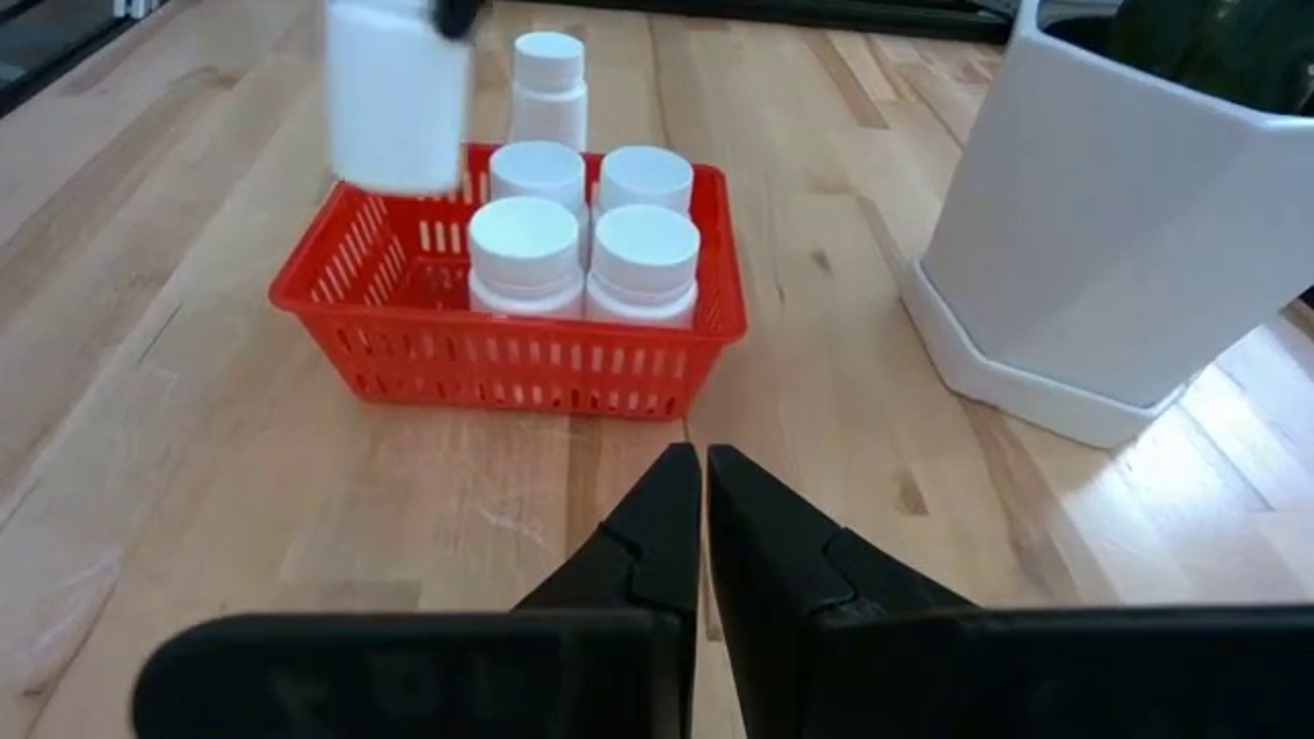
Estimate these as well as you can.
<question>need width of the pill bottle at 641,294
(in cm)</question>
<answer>3.3 cm</answer>
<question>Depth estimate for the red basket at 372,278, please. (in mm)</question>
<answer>272 mm</answer>
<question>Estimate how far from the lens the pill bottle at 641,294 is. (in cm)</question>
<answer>22.2 cm</answer>
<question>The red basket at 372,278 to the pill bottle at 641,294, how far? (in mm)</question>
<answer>122 mm</answer>
